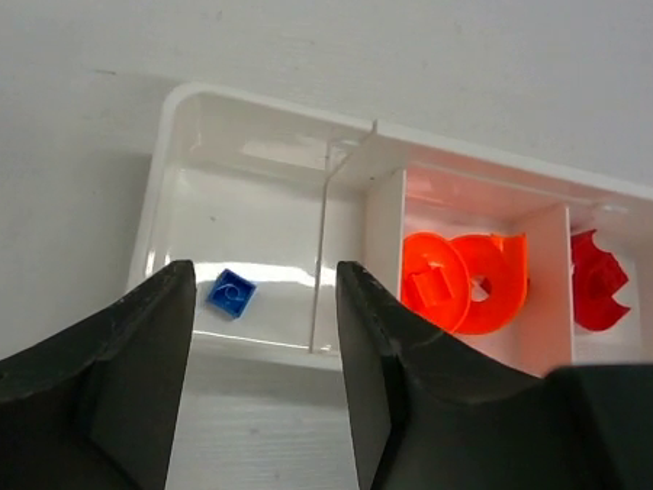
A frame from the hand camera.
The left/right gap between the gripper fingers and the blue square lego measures 2.2 centimeters left.
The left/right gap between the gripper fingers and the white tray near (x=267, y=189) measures 0.7 centimeters left.
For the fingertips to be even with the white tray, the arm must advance 9.9 centimeters.
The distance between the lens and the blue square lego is 25.1 centimeters.
